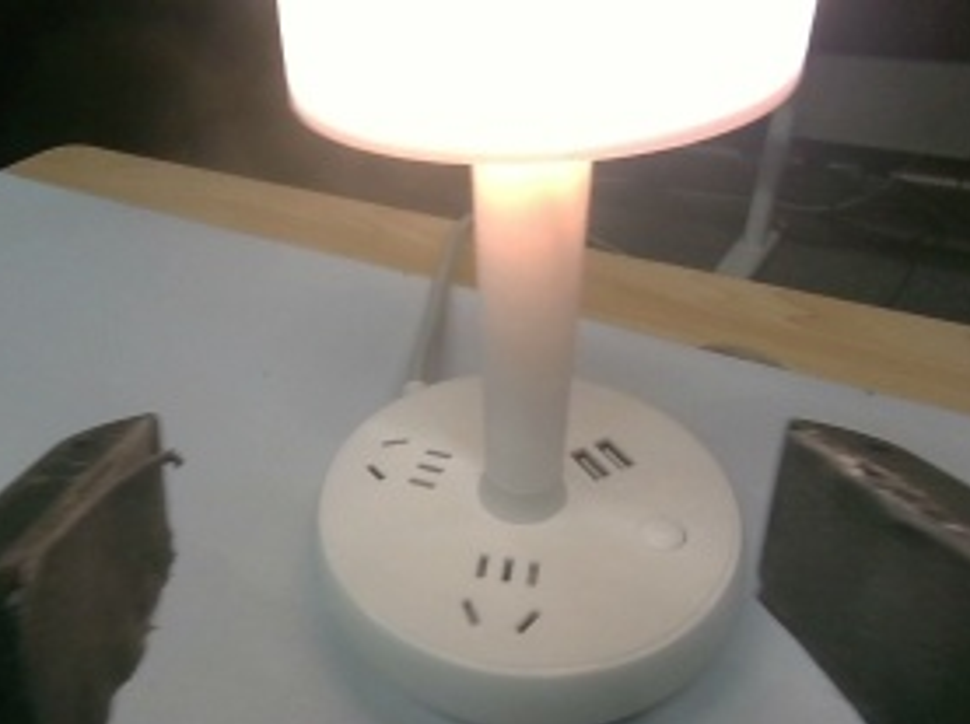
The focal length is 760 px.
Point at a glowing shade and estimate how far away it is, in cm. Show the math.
Pixel: (432, 78)
Endpoints: (288, 80), (793, 80)
Span in the image = 793 - 288 = 505 px
True span: about 8.2 cm
Distance = focal length * true span / span in the image = 760 * 8.2 / 505 = 12.3 cm
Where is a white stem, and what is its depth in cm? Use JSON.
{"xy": [530, 194], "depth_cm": 14.6}
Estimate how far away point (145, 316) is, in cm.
35.9
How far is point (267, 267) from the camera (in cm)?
38.6
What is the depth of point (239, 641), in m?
0.218
